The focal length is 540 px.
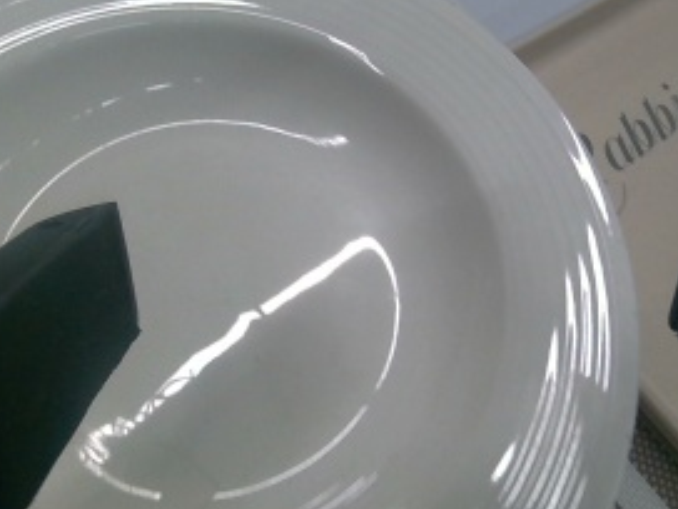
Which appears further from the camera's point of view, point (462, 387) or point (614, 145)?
point (614, 145)

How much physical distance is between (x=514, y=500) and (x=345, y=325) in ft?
0.204

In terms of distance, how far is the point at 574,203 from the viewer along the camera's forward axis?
141mm

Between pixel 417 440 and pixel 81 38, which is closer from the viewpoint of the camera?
pixel 417 440

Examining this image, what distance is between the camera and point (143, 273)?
152 millimetres

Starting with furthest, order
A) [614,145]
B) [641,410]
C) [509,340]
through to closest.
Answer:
[614,145], [641,410], [509,340]

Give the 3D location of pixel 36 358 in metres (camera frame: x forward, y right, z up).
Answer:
(0.066, -0.036, -0.012)

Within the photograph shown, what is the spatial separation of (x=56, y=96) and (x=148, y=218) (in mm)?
43

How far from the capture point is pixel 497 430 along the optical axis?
0.121 m

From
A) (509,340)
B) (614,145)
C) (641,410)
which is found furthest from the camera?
(614,145)

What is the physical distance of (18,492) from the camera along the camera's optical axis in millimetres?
63

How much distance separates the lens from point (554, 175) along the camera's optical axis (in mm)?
145

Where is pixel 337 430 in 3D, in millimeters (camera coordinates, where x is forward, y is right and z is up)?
(139, 0, -46)

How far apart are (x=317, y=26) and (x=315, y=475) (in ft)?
0.417

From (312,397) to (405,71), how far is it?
98 millimetres

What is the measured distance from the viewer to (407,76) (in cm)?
16.1

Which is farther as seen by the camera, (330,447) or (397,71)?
(397,71)

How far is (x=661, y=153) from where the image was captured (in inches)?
7.50

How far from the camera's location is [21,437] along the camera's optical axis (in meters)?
0.064

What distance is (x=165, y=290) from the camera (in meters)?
0.151

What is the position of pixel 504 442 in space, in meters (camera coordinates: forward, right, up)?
(0.119, 0.038, -0.043)

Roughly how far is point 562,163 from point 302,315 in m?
0.083

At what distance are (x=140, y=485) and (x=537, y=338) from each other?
0.102m
